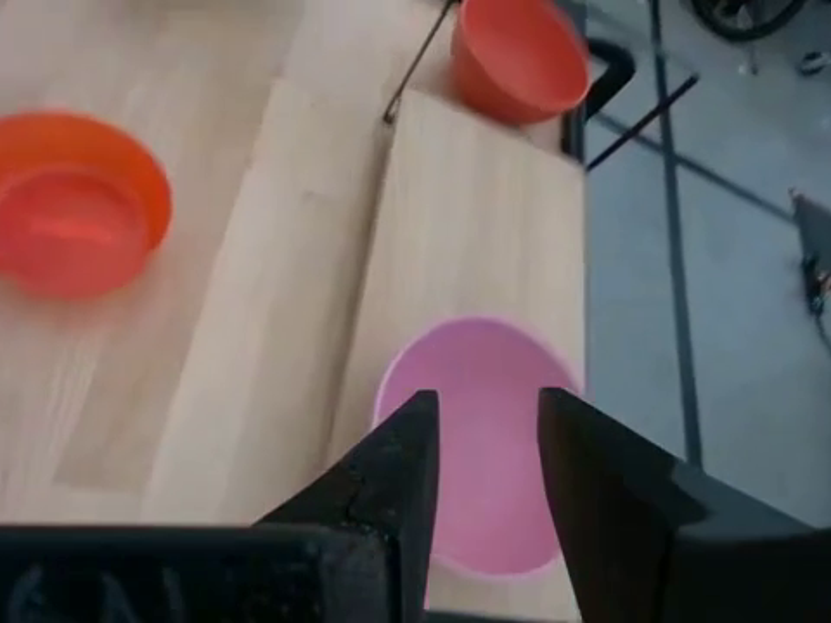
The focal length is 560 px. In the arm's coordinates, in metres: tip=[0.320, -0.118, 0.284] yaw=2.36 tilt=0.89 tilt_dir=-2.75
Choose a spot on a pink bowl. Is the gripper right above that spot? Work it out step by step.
Pink bowl: pixel (480, 374)
Where the gripper would land: (246, 522)
Offset right in the image ≈ 0.122 m
Offset up in the image ≈ 0.090 m
Image right, in the arm's axes = (cos(yaw), sin(yaw)) = (cos(2.36), sin(2.36)) = (-0.710, 0.704)
Image up, in the arm's axes = (-sin(yaw), cos(yaw)) = (-0.704, -0.710)
Move = offset right × image right + offset up × image up = 0.122 × (-0.710, 0.704) + 0.090 × (-0.704, -0.710) = (-0.150, 0.022) m
Target = tip + move = (0.320, -0.118) + (-0.150, 0.022) = (0.170, -0.096) m
Distance to move = √((-0.150)² + 0.022²) = 0.152 m
Lined up (within 0.02 m)? 0.152 ≥ 0.02, so no
